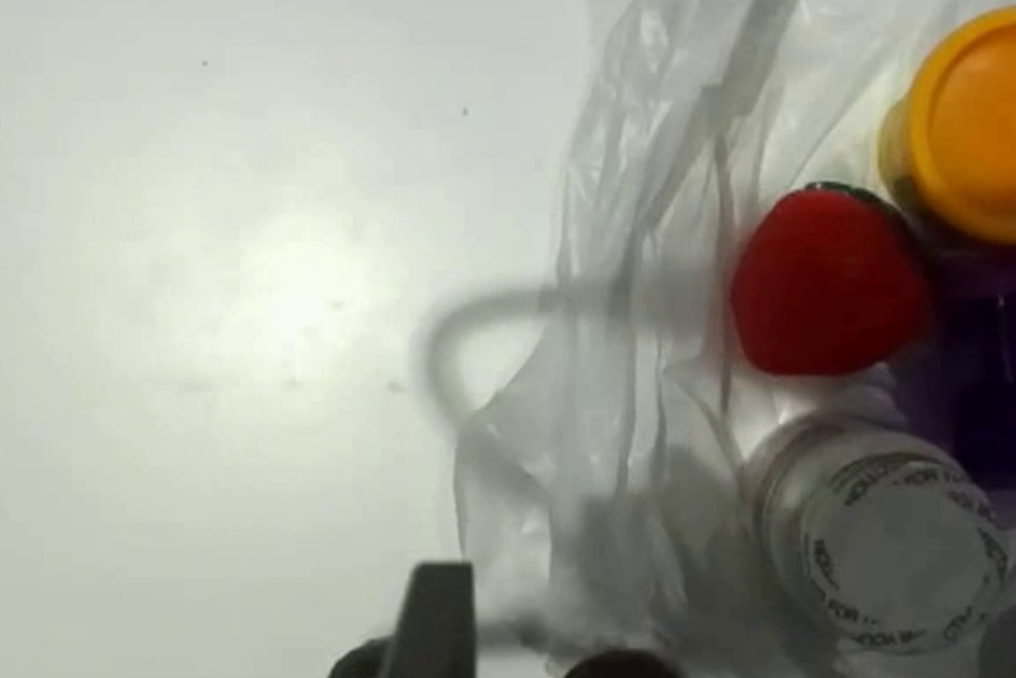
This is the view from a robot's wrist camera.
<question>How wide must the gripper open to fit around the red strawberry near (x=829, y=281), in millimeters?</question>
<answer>45 mm.</answer>
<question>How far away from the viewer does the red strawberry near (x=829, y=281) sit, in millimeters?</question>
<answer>297 mm.</answer>
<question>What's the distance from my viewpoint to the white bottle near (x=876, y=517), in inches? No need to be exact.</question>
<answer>10 in.</answer>
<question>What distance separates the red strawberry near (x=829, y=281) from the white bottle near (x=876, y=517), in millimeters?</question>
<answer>66 mm.</answer>
